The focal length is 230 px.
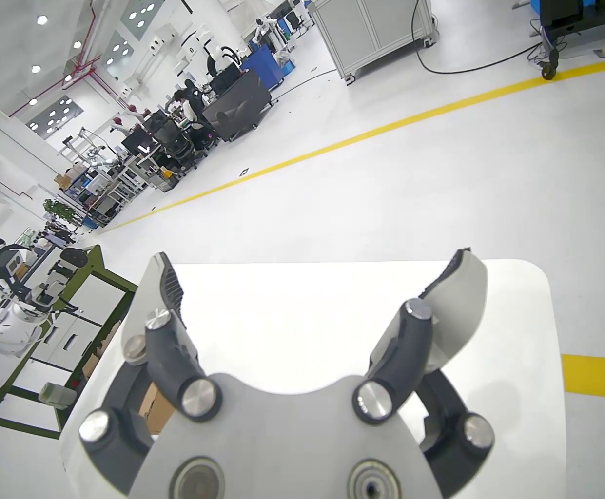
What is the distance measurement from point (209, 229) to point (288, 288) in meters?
1.749

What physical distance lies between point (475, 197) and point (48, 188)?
530.9 cm

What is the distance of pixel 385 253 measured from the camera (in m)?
1.074

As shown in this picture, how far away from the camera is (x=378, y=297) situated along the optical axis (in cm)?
33.2

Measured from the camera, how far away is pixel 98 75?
4.207 meters

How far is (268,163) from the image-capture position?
2.127m

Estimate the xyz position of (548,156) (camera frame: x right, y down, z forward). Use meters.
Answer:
(1.045, -0.391, 0.885)

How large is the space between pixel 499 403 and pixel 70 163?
5191 mm

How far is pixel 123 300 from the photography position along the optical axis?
1199 millimetres

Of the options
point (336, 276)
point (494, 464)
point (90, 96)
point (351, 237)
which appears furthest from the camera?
point (90, 96)

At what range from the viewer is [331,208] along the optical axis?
142.3cm

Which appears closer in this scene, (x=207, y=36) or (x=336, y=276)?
(x=336, y=276)

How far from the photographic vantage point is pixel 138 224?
2997 millimetres

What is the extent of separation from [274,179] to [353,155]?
0.693m

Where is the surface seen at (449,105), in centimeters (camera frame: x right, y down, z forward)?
(96.5, -93.8, 141.5)

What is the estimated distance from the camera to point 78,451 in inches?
19.48

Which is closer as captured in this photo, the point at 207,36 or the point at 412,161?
the point at 412,161

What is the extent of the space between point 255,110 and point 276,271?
275.0cm

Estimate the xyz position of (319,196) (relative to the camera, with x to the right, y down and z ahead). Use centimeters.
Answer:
(11.1, -36.2, 155.2)

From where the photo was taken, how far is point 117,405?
0.225 ft

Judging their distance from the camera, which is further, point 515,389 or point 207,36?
point 207,36

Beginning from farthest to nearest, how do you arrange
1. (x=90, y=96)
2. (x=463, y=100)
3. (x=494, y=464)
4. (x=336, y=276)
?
(x=90, y=96) → (x=463, y=100) → (x=336, y=276) → (x=494, y=464)

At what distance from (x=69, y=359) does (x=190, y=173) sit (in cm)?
254.6
